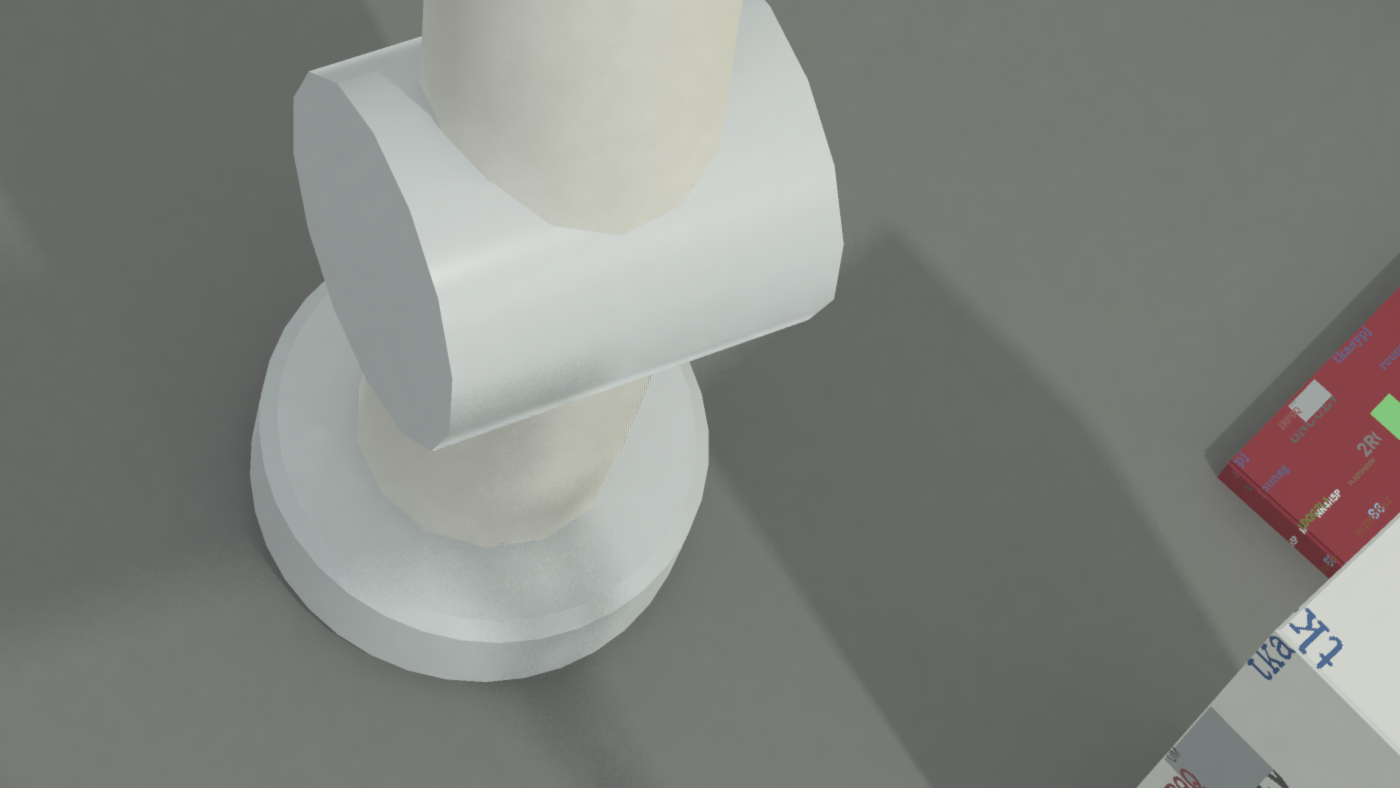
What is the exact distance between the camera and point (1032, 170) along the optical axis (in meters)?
1.060

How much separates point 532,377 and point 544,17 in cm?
9.4

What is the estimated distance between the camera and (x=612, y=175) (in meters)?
0.798

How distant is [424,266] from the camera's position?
2.632ft

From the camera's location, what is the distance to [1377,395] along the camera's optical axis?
104.0cm

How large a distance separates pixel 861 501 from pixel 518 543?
105 millimetres

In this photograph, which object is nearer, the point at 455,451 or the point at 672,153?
the point at 672,153

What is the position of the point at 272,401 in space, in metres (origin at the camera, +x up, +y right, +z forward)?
(-0.002, -0.103, 0.955)

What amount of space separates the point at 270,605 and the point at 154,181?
119 millimetres

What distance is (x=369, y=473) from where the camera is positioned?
95.0 centimetres

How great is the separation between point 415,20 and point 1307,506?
0.266 m

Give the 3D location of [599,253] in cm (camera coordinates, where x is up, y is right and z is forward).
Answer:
(2.9, -2.1, 81.3)

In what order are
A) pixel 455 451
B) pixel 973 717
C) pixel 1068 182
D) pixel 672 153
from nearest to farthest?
pixel 672 153 < pixel 455 451 < pixel 973 717 < pixel 1068 182

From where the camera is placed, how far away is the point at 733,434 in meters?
1.011

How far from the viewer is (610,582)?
0.950m

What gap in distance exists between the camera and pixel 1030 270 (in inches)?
41.24

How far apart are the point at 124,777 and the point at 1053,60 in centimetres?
32.5

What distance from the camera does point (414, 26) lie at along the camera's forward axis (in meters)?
1.043

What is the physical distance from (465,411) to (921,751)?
0.694ft

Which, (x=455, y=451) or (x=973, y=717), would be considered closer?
(x=455, y=451)

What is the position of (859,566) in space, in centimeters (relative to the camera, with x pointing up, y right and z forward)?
(-4.4, 4.1, 100.3)

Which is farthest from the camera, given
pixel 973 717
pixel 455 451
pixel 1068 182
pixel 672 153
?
pixel 1068 182

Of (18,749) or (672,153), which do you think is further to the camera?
(18,749)
